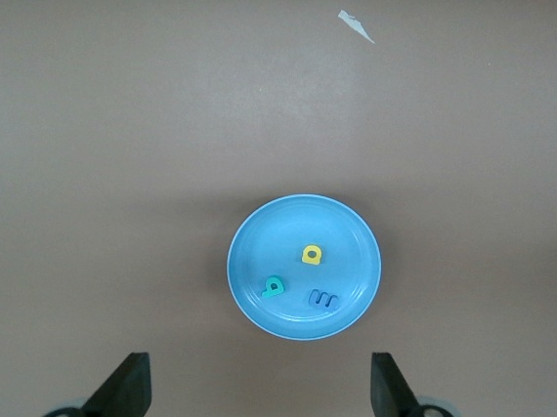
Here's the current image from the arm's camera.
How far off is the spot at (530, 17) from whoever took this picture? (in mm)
453
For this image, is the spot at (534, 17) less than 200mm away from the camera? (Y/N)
N
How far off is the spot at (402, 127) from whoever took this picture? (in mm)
477
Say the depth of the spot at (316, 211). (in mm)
489
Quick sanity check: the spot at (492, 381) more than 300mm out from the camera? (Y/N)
Y
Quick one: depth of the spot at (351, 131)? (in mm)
478
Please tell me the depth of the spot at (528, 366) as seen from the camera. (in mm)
533
